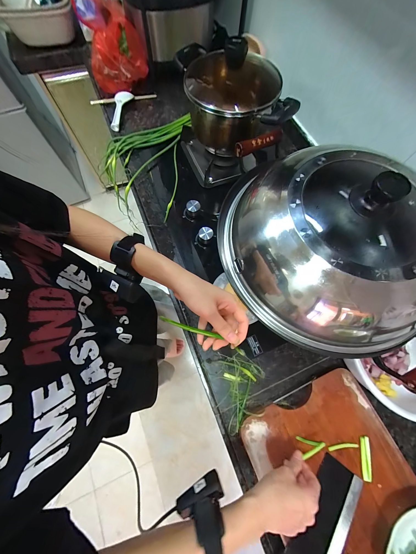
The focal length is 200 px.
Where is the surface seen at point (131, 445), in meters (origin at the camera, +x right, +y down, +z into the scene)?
(-0.390, 0.860, 1.016)

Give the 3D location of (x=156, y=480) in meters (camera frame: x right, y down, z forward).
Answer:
(-0.261, 1.022, 1.002)

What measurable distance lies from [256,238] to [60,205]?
1.106 ft

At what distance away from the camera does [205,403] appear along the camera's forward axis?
3.582ft

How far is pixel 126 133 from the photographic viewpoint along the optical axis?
0.676m

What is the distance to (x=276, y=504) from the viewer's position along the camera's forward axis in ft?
0.885

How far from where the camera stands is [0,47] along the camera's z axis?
39.83 inches

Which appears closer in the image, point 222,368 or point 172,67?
point 222,368

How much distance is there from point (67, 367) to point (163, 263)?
0.171 m

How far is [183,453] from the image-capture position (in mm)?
1016

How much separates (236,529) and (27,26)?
5.131 feet

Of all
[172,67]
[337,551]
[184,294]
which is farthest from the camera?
[172,67]

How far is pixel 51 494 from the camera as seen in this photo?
0.733 ft

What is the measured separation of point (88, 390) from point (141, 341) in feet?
0.459

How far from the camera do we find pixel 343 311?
0.997ft

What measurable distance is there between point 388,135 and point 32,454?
1.246 metres

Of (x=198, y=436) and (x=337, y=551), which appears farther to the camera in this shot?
(x=198, y=436)

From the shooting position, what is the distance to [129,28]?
590mm

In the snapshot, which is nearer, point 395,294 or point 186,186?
point 395,294

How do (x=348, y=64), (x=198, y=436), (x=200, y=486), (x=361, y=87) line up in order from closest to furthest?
(x=200, y=486), (x=348, y=64), (x=361, y=87), (x=198, y=436)

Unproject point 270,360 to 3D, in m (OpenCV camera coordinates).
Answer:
(0.145, 0.195, 0.464)

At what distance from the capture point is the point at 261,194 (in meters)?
0.401

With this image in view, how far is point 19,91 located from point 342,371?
6.726ft
